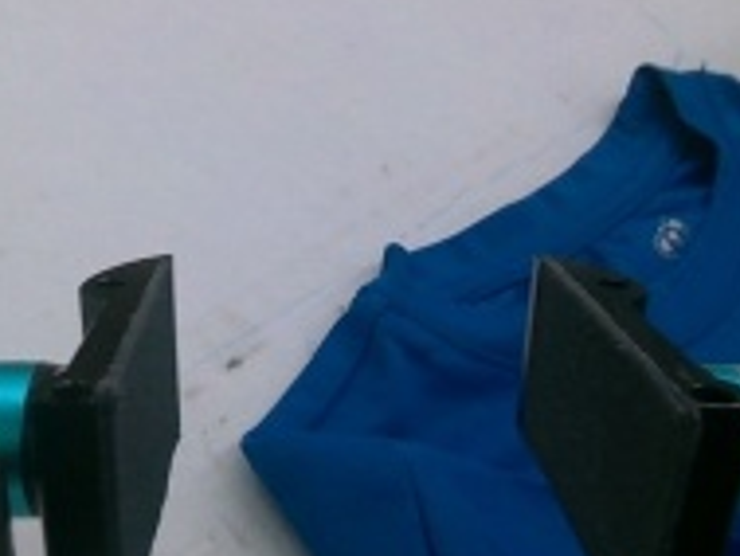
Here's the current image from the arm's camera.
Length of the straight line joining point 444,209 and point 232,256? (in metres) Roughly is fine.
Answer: The distance is about 0.06 m.
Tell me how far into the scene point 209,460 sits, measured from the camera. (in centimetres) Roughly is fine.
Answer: Depth: 17 cm.
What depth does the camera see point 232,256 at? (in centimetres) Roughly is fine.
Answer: Roughly 21 cm from the viewpoint.
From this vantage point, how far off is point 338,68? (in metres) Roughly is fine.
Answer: Its depth is about 0.28 m.
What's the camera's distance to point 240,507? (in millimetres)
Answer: Close to 168 mm.
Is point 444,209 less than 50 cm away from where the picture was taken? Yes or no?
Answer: Yes.
